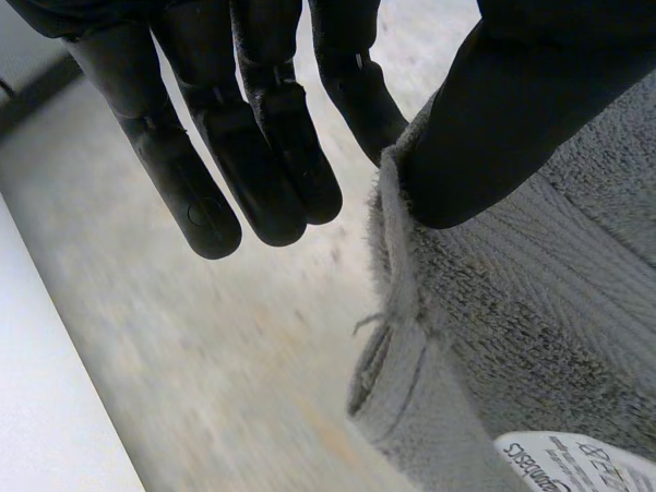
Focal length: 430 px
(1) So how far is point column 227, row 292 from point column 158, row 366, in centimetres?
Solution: roughly 14.8 centimeters
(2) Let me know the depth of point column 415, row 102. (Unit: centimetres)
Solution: roughly 74.7 centimeters
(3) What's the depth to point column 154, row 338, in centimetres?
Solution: roughly 66.8 centimeters
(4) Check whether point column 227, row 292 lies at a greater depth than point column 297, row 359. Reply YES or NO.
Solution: YES
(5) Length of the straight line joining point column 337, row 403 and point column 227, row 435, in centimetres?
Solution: roughly 15.4 centimeters
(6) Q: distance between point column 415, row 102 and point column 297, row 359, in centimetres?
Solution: roughly 48.0 centimeters
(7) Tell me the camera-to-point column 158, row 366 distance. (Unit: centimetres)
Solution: roughly 64.0 centimeters
